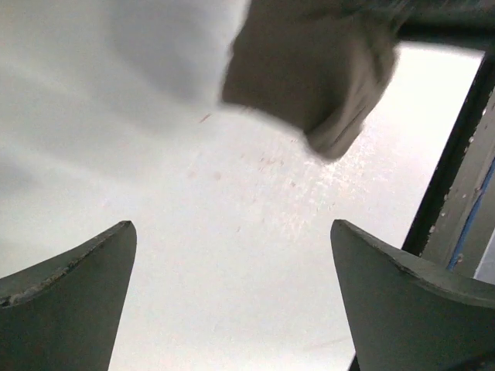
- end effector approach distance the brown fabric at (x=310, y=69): 47 mm.
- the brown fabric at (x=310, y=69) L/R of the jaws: Right.
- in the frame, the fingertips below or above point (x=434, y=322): Above.
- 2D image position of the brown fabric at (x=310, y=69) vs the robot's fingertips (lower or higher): Higher.
